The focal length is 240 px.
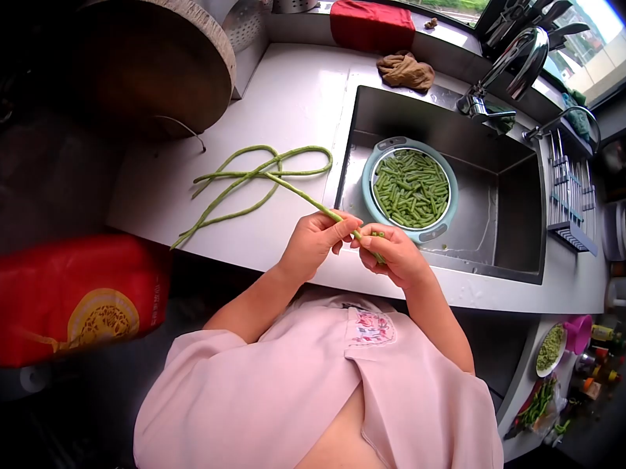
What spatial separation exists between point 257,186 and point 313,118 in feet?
0.609

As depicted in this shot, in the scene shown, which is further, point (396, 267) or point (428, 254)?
point (428, 254)

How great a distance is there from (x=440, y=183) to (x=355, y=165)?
245 millimetres

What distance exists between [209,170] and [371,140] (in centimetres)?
63.1

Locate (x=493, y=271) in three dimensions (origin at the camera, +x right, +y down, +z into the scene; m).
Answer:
(0.389, 0.082, 0.408)

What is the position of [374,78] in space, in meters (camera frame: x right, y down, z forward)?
(0.143, -0.372, 0.473)

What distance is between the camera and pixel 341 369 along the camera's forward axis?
0.690 feet

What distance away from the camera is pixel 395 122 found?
0.726 meters

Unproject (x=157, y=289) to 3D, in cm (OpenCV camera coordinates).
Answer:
(-40.6, 14.4, 52.1)

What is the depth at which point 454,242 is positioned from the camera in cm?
62.6

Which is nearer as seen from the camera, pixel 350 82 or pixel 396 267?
pixel 396 267

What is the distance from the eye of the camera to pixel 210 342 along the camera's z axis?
0.864 feet

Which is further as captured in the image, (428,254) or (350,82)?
(350,82)

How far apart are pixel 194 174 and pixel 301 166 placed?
0.231m

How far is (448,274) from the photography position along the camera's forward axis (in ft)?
1.352

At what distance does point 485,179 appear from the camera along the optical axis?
669 mm

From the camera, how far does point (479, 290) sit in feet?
1.326

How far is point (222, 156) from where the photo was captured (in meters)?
0.458

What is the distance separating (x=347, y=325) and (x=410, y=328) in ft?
0.339

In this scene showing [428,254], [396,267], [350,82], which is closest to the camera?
[396,267]

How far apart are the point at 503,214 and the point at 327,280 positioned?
638 mm

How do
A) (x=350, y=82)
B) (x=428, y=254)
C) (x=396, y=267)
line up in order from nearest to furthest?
(x=396, y=267), (x=428, y=254), (x=350, y=82)

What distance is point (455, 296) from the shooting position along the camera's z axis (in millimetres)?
408
